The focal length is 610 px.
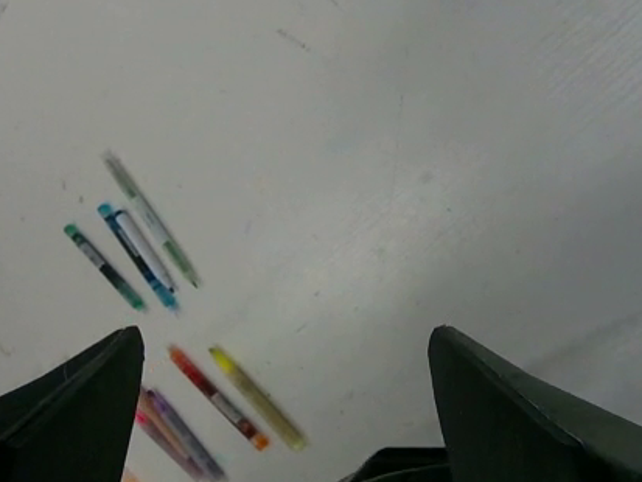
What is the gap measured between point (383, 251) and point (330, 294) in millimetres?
56

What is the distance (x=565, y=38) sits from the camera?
12.12 inches

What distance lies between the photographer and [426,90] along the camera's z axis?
35.4cm

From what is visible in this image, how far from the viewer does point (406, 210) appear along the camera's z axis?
1.254 ft

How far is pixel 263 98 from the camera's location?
1.366ft

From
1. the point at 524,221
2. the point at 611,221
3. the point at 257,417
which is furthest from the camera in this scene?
the point at 257,417

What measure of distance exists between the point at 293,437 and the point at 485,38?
0.328 metres

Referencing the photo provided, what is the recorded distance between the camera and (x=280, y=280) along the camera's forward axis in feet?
1.485

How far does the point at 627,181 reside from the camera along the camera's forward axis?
1.022 feet

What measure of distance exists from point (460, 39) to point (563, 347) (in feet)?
0.595

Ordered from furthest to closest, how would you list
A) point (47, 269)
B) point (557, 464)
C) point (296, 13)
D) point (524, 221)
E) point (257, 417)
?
1. point (47, 269)
2. point (257, 417)
3. point (296, 13)
4. point (524, 221)
5. point (557, 464)

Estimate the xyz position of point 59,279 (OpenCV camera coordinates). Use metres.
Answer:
(-0.265, 0.039, 0.610)

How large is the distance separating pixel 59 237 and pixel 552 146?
466mm

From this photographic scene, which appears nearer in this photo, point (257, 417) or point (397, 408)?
point (397, 408)

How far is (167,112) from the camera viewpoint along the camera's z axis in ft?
1.542

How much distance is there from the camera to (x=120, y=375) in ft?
0.393

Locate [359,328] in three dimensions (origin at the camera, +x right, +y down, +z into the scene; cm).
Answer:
(2.6, 6.0, 42.6)

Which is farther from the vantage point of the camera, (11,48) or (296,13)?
(11,48)

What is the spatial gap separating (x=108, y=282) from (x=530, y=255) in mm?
387

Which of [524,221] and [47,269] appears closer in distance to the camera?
[524,221]

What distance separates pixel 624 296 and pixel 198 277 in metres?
0.311

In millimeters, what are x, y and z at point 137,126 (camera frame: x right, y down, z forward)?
(-151, -94, 492)

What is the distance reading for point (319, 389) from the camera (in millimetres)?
461
